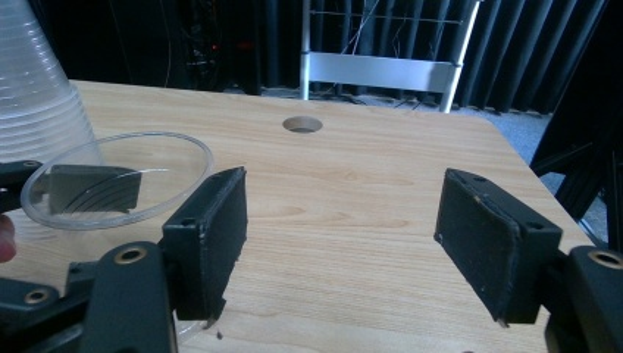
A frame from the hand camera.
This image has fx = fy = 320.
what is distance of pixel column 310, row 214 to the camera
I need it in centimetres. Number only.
25.8
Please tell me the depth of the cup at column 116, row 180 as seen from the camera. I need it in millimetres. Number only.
171
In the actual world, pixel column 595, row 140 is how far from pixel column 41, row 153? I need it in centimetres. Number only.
141.4
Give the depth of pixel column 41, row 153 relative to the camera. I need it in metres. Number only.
0.197
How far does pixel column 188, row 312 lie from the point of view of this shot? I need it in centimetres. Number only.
7.6
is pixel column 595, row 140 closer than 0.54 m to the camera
nope
